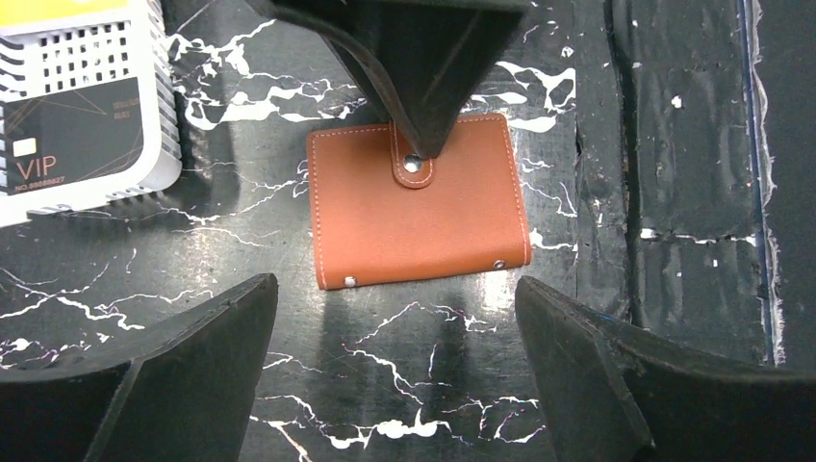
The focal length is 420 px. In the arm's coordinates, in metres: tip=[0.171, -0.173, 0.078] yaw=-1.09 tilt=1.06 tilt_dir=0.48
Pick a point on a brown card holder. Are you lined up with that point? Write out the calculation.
Brown card holder: pixel (429, 223)
Going straight down, the gripper lands at: (395, 292)
Error right in the image: about 0.017 m
Error up in the image: about 0.033 m
Image right, in the arm's axes = (cos(yaw), sin(yaw)) = (cos(-1.09), sin(-1.09)) = (0.462, -0.887)
Image up, in the arm's axes = (-sin(yaw), cos(yaw)) = (0.887, 0.462)
Move = error right * image right + error up * image up = 0.017 * (0.462, -0.887) + 0.033 * (0.887, 0.462) = (0.037, 0.000) m
Target = tip + move = (0.171, -0.173) + (0.037, 0.000) = (0.208, -0.173) m
Length of the move = sqrt(0.037^2 + 0.000^2) = 0.037 m
Lined up (within 0.02 m)? 0.037 >= 0.02, so no
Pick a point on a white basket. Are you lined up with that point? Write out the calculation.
White basket: pixel (75, 58)
Going straight down, the gripper lands at: (395, 292)
Error right in the image: about -0.180 m
Error up in the image: about 0.129 m
Image right, in the arm's axes = (cos(yaw), sin(yaw)) = (cos(-1.09), sin(-1.09)) = (0.462, -0.887)
Image up, in the arm's axes = (-sin(yaw), cos(yaw)) = (0.887, 0.462)
Move = error right * image right + error up * image up = -0.180 * (0.462, -0.887) + 0.129 * (0.887, 0.462) = (0.031, 0.219) m
Target = tip + move = (0.171, -0.173) + (0.031, 0.219) = (0.202, 0.046) m
Length of the move = sqrt(0.031^2 + 0.219^2) = 0.221 m
Lined up (within 0.02 m)? 0.221 >= 0.02, so no
